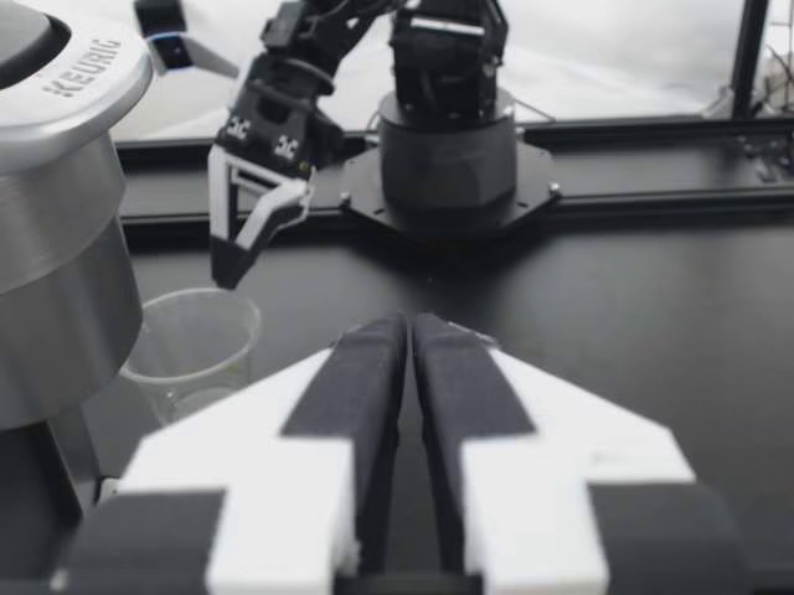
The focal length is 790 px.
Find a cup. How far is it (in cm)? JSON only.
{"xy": [189, 362], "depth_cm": 55.0}
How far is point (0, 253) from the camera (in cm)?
21.5
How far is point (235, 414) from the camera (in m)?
0.077
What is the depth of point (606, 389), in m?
0.516
